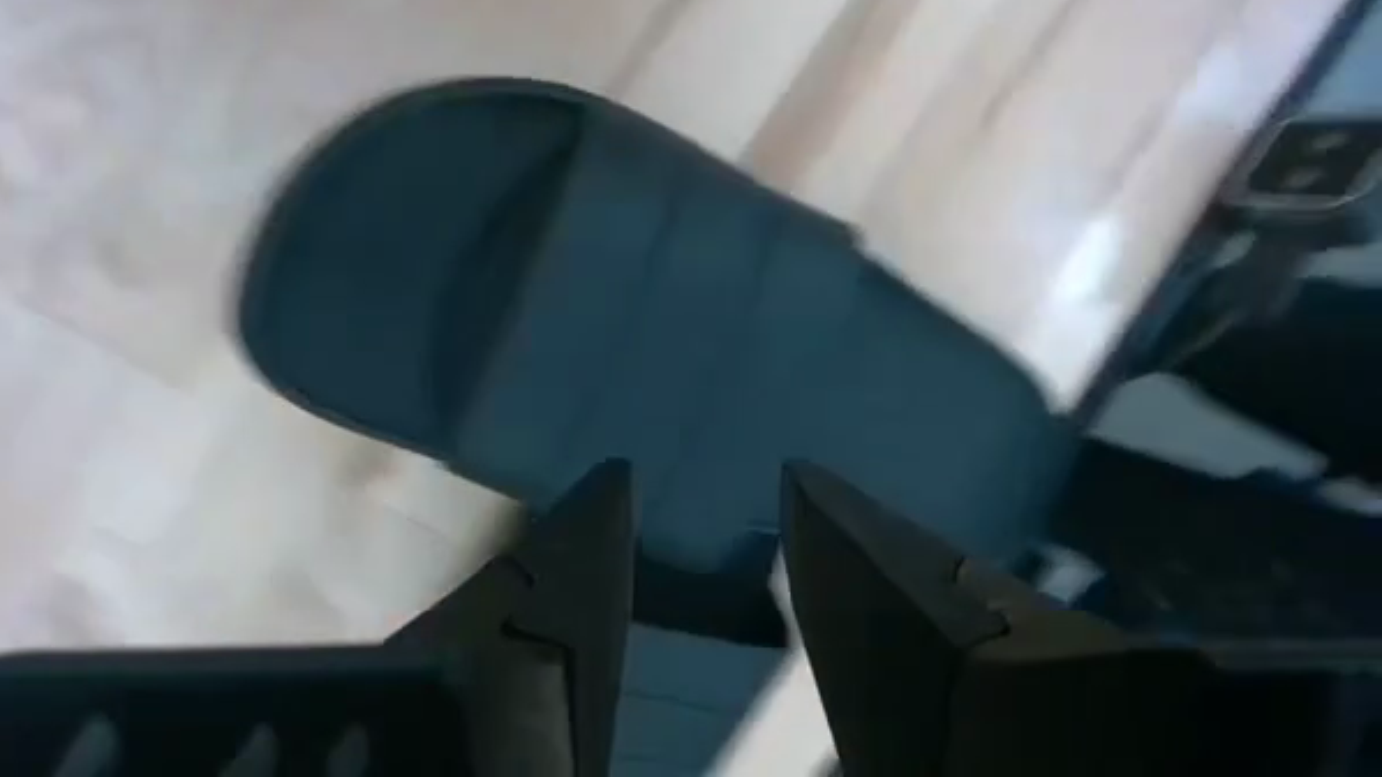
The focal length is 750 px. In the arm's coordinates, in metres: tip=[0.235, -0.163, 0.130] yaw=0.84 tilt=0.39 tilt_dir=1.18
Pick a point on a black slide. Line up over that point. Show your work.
Black slide: at (541, 301)
Where the gripper would land: (600, 403)
Gap right in the picture ≈ -0.012 m
Gap up in the picture ≈ 0.022 m
Picture right, in the arm's axes = (cos(yaw), sin(yaw)) = (cos(0.84), sin(0.84)) = (0.667, 0.745)
Picture up, in the arm's axes = (-sin(yaw), cos(yaw)) = (-0.745, 0.667)
Move = gap right × picture right + gap up × picture up = -0.012 × (0.667, 0.745) + 0.022 × (-0.745, 0.667) = (-0.024, 0.006) m
New position = tip + move = (0.235, -0.163) + (-0.024, 0.006) = (0.211, -0.157) m
Distance to move = √((-0.024)² + 0.006²) = 0.025 m
Lined up to begin with (within 0.02 m)? 0.025 ≥ 0.02, so no
